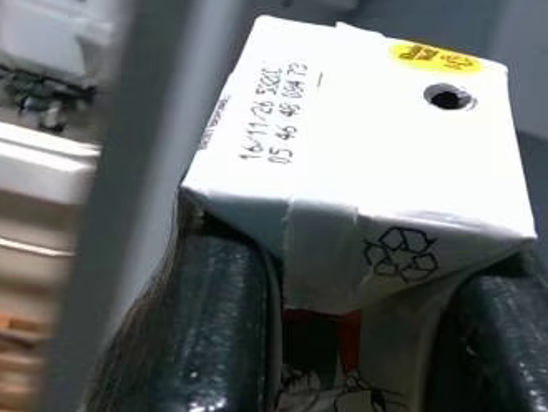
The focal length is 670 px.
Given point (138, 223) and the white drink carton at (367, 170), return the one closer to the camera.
The white drink carton at (367, 170)
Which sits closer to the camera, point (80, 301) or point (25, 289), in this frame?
Point (80, 301)
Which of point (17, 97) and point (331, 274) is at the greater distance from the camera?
Point (17, 97)
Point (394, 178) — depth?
About 0.072 metres
